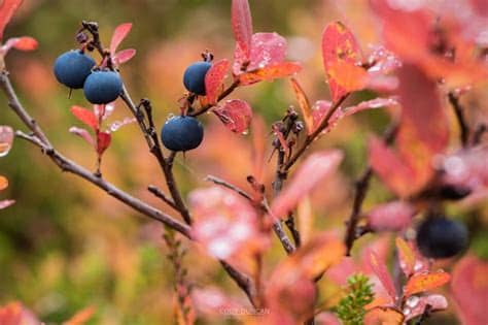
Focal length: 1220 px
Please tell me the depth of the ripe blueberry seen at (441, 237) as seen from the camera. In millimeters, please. Approx. 212 millimeters.
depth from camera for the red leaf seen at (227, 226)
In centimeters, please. Approx. 20.8 centimeters.
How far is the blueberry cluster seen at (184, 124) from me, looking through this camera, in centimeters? Approx. 25.9 centimeters.
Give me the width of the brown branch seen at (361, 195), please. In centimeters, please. Approx. 0.2 centimeters.
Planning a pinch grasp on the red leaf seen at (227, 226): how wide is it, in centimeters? Approx. 1.1 centimeters.
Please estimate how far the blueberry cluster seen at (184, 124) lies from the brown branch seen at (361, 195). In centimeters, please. Approx. 5.8 centimeters.
